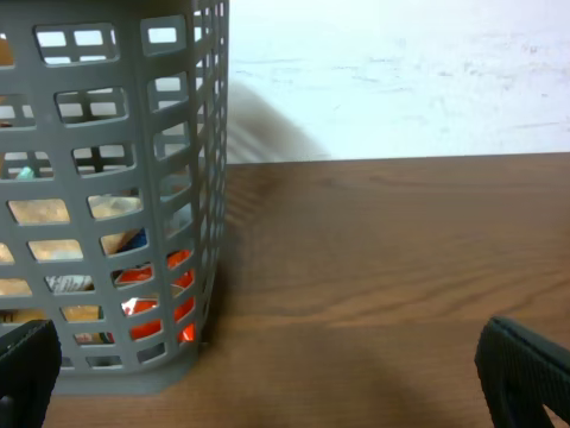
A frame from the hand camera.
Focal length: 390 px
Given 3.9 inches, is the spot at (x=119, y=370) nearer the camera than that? no
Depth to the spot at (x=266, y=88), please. around 22.4 inches
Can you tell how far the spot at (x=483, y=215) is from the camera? around 18.8 inches
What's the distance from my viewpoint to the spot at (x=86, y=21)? around 5.1 inches
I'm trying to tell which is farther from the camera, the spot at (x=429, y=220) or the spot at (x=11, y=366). the spot at (x=429, y=220)
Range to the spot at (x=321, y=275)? around 15.1 inches
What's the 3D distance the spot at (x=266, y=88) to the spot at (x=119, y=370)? around 17.4 inches
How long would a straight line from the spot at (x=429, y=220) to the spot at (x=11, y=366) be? around 18.0 inches
